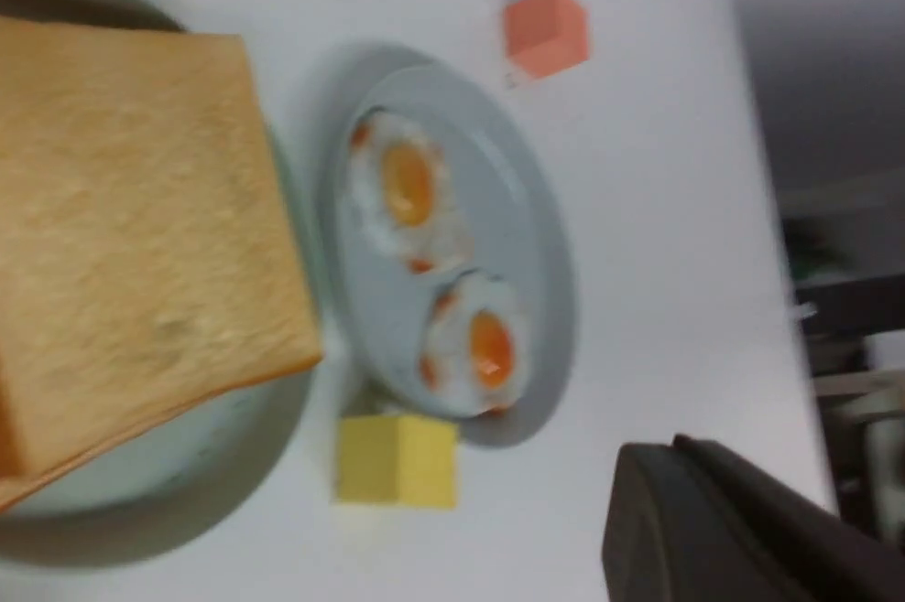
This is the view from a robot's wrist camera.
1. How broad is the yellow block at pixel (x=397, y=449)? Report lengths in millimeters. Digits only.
33
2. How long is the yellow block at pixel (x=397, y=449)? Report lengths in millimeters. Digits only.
47
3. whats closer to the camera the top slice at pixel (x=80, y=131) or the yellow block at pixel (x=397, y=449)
top slice
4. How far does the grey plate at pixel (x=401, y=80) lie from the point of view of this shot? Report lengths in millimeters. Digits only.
393
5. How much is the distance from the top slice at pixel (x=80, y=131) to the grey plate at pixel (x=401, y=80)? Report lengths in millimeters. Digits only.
205
